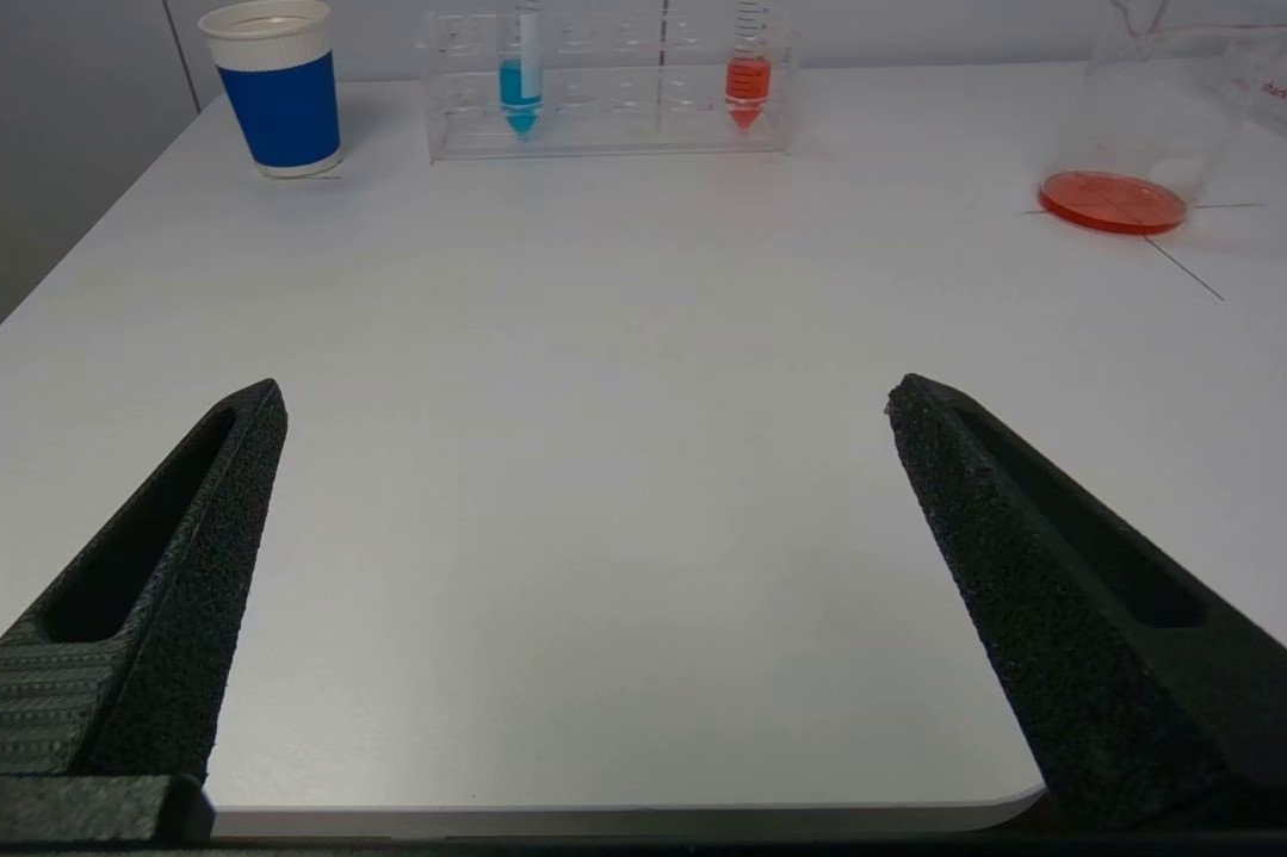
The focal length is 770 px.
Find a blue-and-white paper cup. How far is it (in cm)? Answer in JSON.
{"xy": [271, 49], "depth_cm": 44.3}
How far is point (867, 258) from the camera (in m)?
0.407
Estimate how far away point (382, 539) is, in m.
0.274
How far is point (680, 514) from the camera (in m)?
0.278
